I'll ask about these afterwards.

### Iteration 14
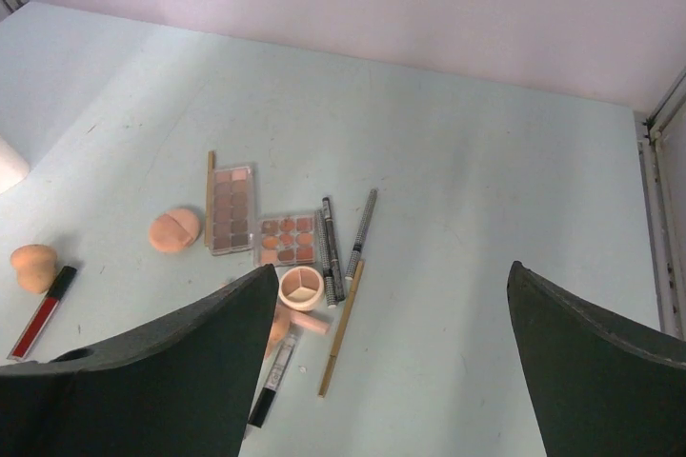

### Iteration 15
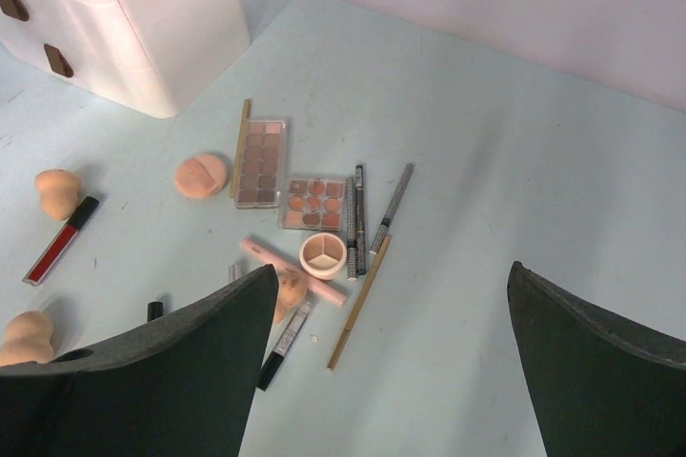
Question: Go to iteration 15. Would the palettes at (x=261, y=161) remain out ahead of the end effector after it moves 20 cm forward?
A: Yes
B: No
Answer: A

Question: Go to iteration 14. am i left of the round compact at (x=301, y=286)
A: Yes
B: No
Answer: B

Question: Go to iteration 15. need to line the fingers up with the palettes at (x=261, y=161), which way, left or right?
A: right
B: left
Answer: B

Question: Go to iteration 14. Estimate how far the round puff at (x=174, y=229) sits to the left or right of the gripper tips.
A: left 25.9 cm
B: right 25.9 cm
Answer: A

